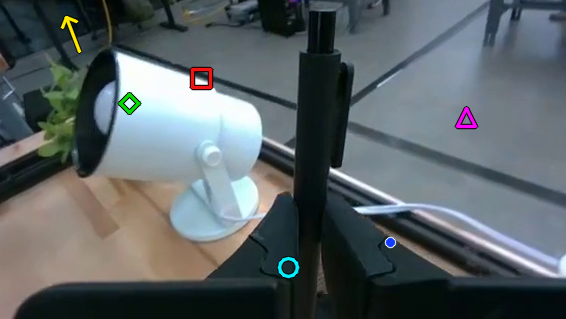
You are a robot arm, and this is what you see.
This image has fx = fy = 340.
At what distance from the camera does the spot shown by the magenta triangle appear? 185 centimetres
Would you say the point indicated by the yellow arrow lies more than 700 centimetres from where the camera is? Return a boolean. False
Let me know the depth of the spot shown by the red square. 294 centimetres
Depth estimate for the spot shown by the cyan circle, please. 6 centimetres
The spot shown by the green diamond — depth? 25 centimetres
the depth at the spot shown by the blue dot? 7 centimetres
